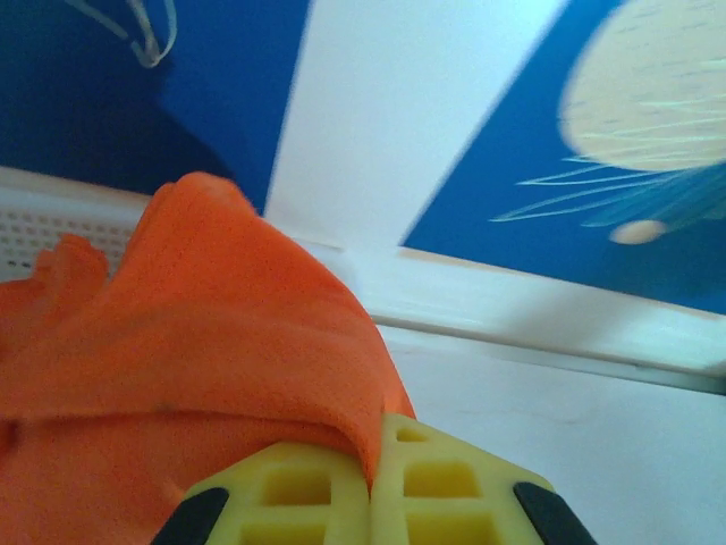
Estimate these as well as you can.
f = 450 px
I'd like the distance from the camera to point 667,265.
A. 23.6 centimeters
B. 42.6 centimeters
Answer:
B
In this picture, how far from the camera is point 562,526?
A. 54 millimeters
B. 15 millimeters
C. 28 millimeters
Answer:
A
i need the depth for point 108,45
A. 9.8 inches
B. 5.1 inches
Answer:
A
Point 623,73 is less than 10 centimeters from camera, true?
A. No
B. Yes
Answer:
A
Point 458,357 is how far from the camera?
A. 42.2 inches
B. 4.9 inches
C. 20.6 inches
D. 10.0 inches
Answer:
C
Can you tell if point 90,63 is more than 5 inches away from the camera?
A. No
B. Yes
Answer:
B
